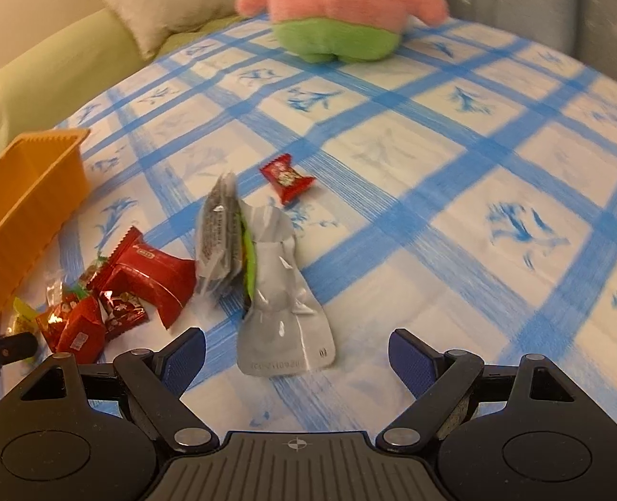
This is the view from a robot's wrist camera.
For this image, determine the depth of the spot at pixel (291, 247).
approx. 8.4 inches
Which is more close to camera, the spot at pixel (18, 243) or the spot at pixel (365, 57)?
the spot at pixel (18, 243)
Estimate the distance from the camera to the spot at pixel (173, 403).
approx. 2.6 inches
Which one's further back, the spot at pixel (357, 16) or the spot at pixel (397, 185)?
the spot at pixel (357, 16)
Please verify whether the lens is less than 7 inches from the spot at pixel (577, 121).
nope
